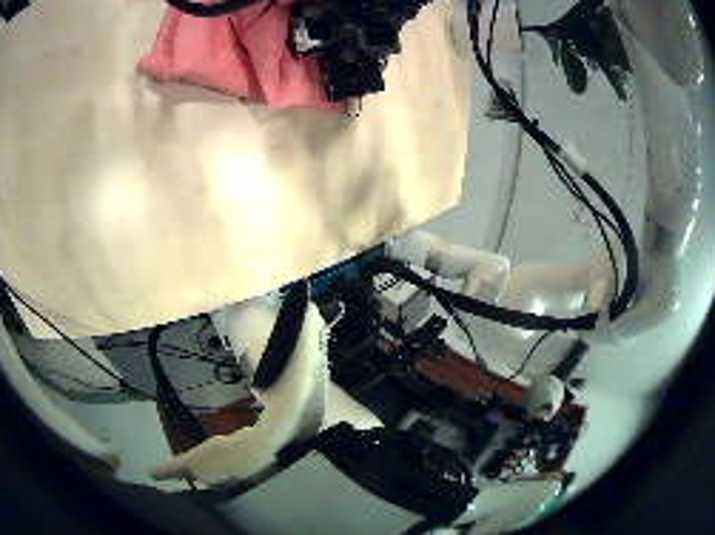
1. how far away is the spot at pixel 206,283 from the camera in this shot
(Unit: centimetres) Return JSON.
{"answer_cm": 27.8}
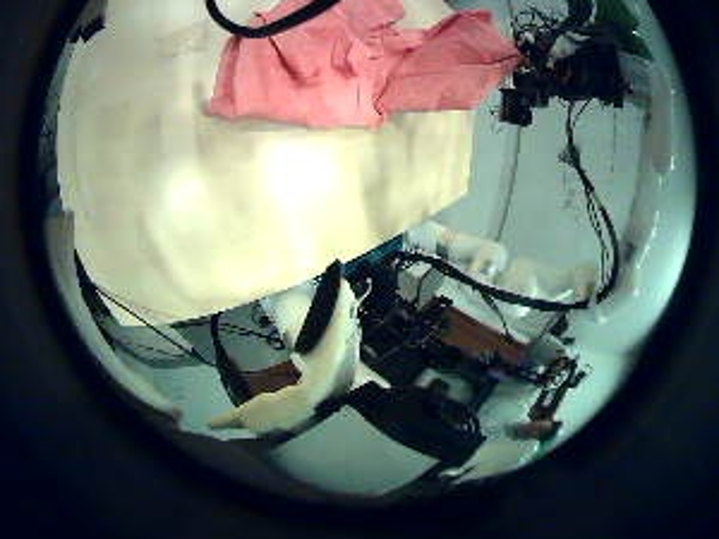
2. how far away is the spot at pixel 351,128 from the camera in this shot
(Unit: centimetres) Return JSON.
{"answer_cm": 24.2}
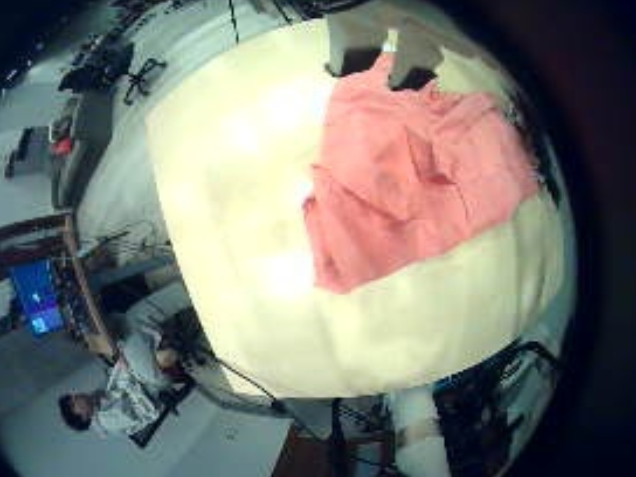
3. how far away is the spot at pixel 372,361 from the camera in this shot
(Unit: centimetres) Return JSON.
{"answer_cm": 26.6}
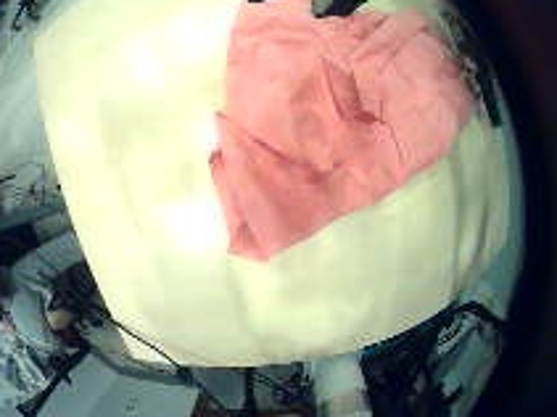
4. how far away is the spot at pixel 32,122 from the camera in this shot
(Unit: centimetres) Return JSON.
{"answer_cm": 62.5}
